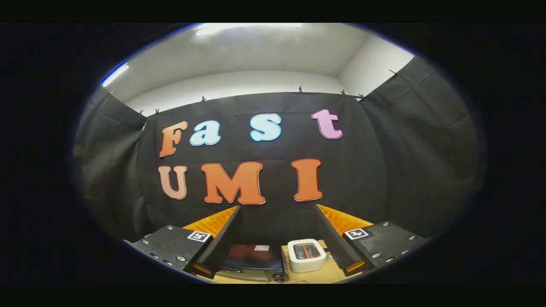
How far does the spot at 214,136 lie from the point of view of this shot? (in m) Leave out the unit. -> 0.869
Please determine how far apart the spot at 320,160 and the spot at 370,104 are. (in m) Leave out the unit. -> 0.879
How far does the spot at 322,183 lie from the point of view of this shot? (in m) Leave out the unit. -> 0.842
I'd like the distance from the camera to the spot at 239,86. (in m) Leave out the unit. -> 2.140
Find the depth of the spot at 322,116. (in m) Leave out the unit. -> 0.980
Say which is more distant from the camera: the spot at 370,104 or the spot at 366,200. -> spot at 370,104
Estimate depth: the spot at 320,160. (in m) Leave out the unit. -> 0.882
